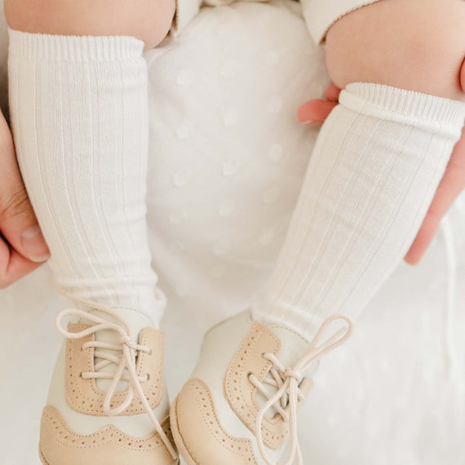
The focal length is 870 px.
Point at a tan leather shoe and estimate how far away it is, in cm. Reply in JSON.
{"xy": [108, 392], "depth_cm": 39.0}
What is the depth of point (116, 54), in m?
0.38
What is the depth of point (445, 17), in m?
0.38
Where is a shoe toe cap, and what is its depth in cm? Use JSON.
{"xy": [98, 444], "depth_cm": 38.4}
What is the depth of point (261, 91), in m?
0.43
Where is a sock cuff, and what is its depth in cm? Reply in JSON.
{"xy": [73, 46], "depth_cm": 37.6}
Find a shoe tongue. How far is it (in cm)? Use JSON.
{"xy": [287, 358], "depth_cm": 41.5}
